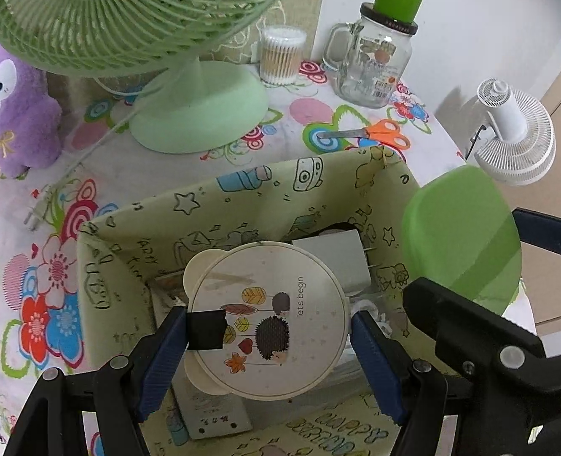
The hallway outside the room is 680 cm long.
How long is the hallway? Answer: 680 cm
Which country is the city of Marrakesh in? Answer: Marrakesh is in Morocco.
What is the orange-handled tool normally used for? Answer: Cutting things like paper
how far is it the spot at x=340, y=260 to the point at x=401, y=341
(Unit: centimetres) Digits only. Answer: 8.3
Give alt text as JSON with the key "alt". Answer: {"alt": "A black gripper over an open patterned fabric box on a floral tablecloth, with a green fan nearby"}
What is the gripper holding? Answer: The gripper is holding a round, whitish disc-shaped object printed with leaves and a hedgehog.
